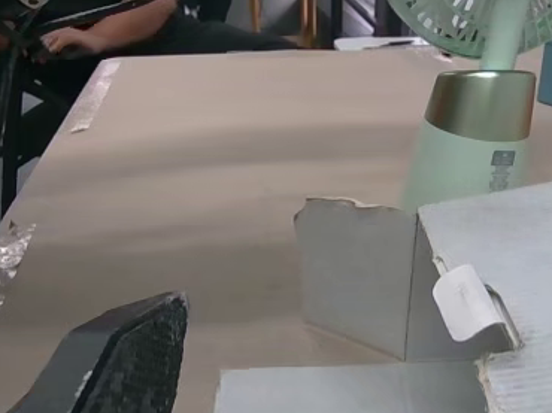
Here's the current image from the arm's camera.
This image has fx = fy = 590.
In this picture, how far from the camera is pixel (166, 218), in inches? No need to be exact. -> About 15 inches.
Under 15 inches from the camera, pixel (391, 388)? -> Yes.
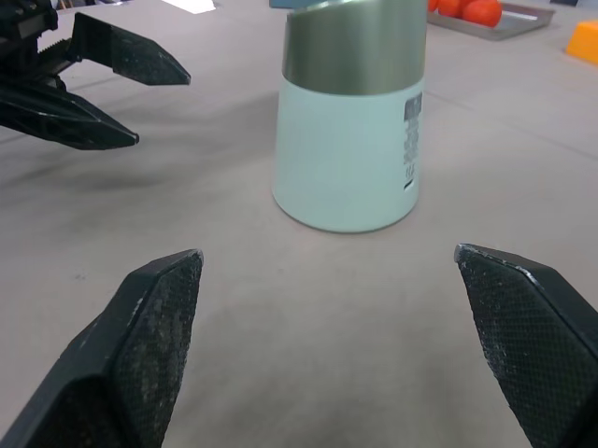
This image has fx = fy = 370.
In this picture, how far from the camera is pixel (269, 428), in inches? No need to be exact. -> About 4 inches.
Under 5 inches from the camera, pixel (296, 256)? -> No.
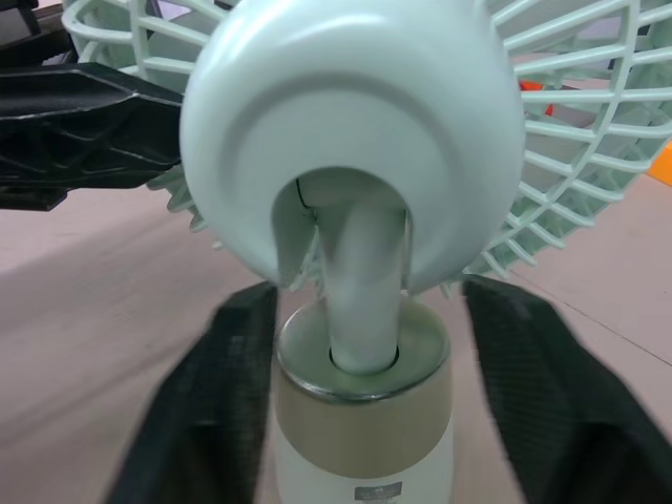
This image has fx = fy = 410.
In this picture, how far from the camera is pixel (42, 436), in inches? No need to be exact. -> About 8 inches.
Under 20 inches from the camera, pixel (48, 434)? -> Yes.
